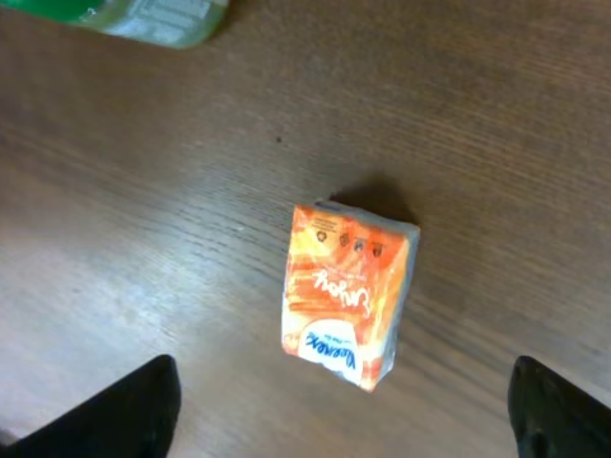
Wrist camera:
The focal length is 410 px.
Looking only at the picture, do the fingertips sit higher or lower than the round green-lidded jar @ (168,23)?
lower
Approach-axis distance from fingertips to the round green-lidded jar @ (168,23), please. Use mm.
127
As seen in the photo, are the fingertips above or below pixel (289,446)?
above
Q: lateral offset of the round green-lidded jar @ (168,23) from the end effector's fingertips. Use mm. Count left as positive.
75
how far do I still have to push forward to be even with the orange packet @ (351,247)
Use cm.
7.8
